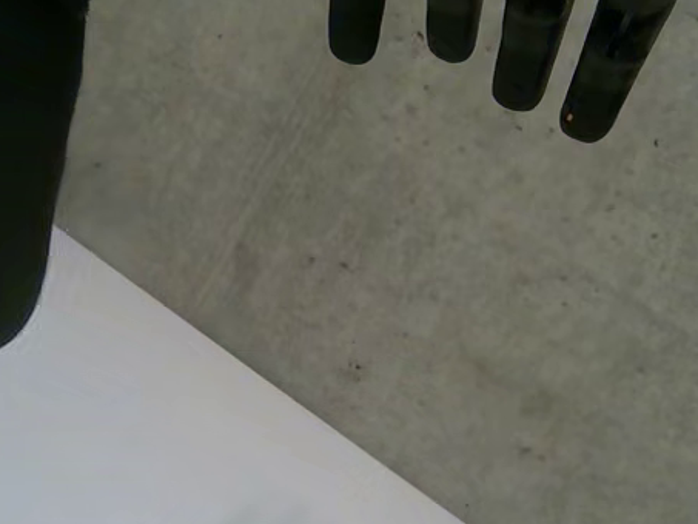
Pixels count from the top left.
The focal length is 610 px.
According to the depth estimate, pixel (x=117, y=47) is 75.9 cm from the camera.
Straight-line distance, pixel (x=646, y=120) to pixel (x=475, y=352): 29.0 cm.
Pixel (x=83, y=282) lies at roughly 68.1 cm from the camera.
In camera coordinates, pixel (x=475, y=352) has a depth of 66.4 cm.
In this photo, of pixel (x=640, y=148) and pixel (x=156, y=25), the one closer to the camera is pixel (x=640, y=148).
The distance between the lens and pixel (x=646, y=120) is 61.0 cm.
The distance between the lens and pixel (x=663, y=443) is 61.9 cm.
